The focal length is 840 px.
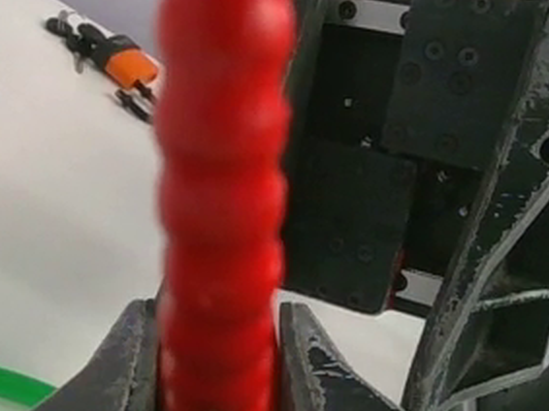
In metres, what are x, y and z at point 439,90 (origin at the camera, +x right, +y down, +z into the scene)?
(0.047, -0.033, 0.243)

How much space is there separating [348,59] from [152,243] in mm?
286

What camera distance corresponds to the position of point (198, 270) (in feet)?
0.295

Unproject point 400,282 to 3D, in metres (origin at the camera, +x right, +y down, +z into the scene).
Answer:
(0.038, 0.024, 0.259)

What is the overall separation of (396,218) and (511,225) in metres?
0.052

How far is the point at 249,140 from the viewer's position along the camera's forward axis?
0.081 metres

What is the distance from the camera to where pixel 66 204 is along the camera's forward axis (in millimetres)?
506

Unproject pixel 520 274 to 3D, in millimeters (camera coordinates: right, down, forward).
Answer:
(66, 19, 226)

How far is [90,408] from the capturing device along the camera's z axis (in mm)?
93

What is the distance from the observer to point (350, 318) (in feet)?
1.859

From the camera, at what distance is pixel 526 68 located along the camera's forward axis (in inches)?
8.77

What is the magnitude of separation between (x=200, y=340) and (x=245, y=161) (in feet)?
0.081

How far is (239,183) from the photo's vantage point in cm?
8.4

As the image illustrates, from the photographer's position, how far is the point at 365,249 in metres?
0.255

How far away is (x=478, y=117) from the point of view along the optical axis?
0.240m

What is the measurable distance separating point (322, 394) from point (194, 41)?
4.6 centimetres
